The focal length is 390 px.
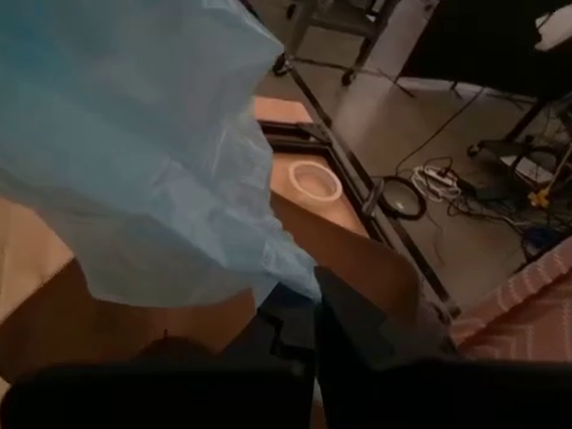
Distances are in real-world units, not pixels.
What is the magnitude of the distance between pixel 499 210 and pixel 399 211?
77.4cm

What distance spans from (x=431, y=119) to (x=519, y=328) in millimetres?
2249

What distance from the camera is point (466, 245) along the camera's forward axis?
2.035 metres

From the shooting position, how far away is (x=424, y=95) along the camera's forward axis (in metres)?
3.302

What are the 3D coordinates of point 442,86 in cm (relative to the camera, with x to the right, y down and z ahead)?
(139.8, -115.0, 355.5)

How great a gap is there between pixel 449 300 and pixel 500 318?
62.5 centimetres

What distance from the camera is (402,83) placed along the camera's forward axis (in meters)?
3.318

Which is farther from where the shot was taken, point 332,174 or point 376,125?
point 376,125

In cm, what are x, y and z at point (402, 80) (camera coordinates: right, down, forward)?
(98.4, -113.7, 334.9)

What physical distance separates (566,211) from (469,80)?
4.605 feet

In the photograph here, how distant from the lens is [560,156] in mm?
2520

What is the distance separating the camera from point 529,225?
2.240 m

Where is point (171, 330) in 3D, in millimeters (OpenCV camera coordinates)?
(-123, 125, 411)

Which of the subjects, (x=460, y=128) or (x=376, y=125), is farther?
(x=460, y=128)

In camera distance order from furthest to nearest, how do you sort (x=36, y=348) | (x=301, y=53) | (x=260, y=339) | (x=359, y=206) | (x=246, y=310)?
(x=301, y=53) → (x=359, y=206) → (x=246, y=310) → (x=36, y=348) → (x=260, y=339)

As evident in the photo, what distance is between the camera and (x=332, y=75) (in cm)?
290.4

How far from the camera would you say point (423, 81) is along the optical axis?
3.444m

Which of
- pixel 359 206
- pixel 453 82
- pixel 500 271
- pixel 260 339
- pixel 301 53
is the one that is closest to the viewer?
pixel 260 339

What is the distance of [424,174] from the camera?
234.3cm

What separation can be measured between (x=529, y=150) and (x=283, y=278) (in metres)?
3.015

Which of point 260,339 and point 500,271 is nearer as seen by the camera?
point 260,339

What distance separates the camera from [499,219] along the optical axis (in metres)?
2.317

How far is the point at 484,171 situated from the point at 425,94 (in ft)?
3.221
